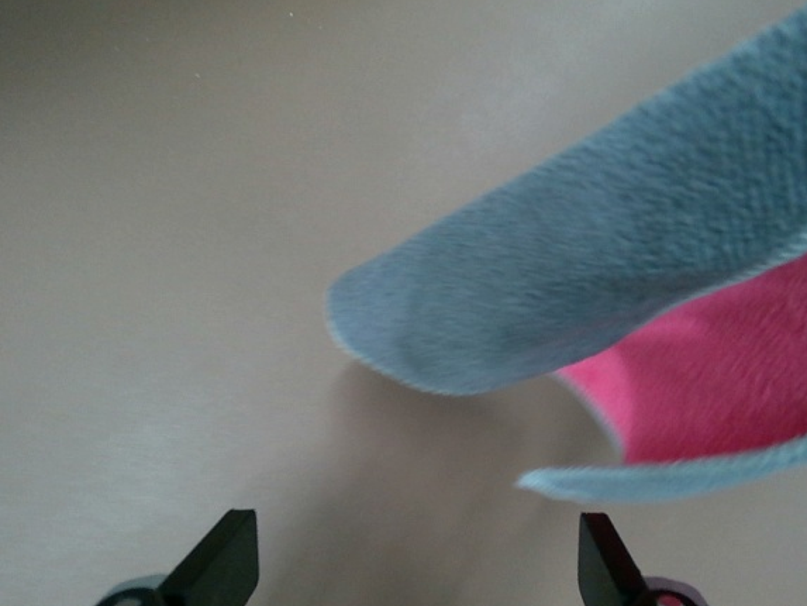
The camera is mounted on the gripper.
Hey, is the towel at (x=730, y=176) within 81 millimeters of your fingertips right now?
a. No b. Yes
a
